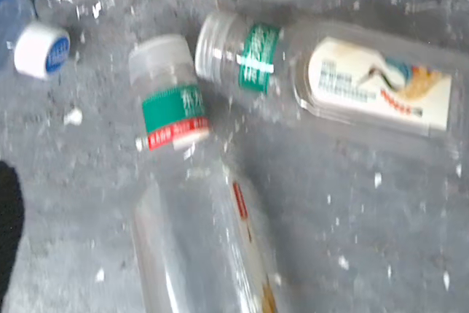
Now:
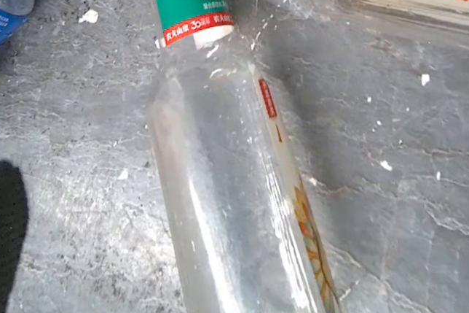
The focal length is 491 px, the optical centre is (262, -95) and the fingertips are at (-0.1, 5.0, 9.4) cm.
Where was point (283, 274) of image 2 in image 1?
out of view
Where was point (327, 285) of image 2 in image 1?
out of view
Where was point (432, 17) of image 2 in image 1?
[382, 125]
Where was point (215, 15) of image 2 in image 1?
[194, 120]
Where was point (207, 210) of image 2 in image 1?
[183, 309]
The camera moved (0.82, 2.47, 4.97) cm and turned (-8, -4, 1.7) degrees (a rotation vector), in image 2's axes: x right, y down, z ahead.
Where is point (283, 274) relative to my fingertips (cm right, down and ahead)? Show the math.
Same point in image 1: out of view, so can't triangulate
Depth by eye ~ 20.5 cm
Right of the camera ~ 0.9 cm
Down from the camera ~ 14.5 cm
Offset = (right, down, depth) - fingertips = (0.9, 14.5, 20.5) - (-0.1, 5.0, 9.4) = (1.0, 9.5, 11.1) cm
Between the fingers? no
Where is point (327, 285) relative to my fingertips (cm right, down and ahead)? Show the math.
Same point in image 1: out of view, so can't triangulate
Depth by eye ~ 21.1 cm
Right of the camera ~ 2.9 cm
Down from the camera ~ 15.3 cm
Offset = (right, down, depth) - fingertips = (2.9, 15.3, 21.1) - (-0.1, 5.0, 9.4) = (3.0, 10.3, 11.7) cm
Between the fingers? no
